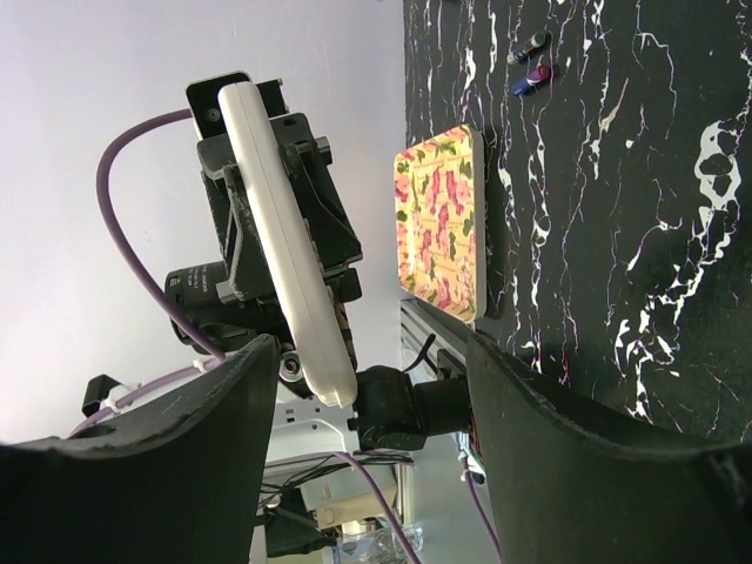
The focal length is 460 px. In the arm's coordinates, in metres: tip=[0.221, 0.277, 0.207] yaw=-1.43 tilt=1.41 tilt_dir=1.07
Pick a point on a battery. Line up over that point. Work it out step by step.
Battery: at (542, 73)
Spot straight below the gripper: (375, 346)
Error right in the picture ≈ -0.215 m (measured parallel to the ground, though from here the point appears right of the landing spot)
Error up in the picture ≈ 0.129 m
Picture right, in the arm's axes = (cos(yaw), sin(yaw)) = (cos(-1.43), sin(-1.43)) = (0.140, -0.990)
Picture up, in the arm's axes = (-sin(yaw), cos(yaw)) = (0.990, 0.140)
Move = error right * picture right + error up * picture up = -0.215 * (0.140, -0.990) + 0.129 * (0.990, 0.140) = (0.098, 0.231) m
Target = tip + move = (0.221, 0.277) + (0.098, 0.231) = (0.319, 0.508) m
Length of the move = sqrt(0.098^2 + 0.231^2) = 0.251 m
Lined up to begin with (within 0.02 m)? 0.251 >= 0.02, so no
